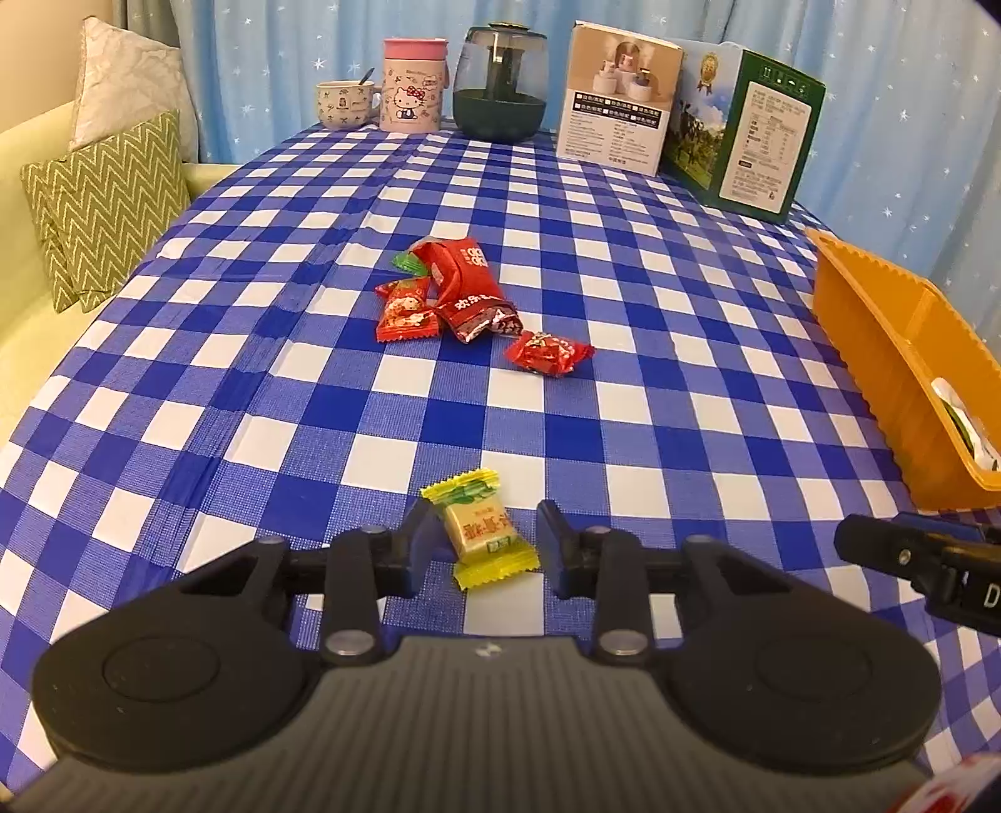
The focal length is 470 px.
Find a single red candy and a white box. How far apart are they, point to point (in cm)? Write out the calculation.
Single red candy: at (547, 353), depth ≈ 23.1 cm
White box: at (622, 97), depth ≈ 46.0 cm
Difference in the image plane ≈ 36.1 cm
Depth difference = 46.0 - 23.1 = 22.9 cm
Total distance = √(difference in the image plane² + depth difference²) = √(36.1² + 22.9²) = 42.8 cm
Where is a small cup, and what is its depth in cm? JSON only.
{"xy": [344, 104], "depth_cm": 52.7}
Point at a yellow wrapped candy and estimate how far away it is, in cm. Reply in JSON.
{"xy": [480, 529], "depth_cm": 16.3}
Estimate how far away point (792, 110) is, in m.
0.369
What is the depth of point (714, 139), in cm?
42.6
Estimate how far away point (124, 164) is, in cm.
69.7
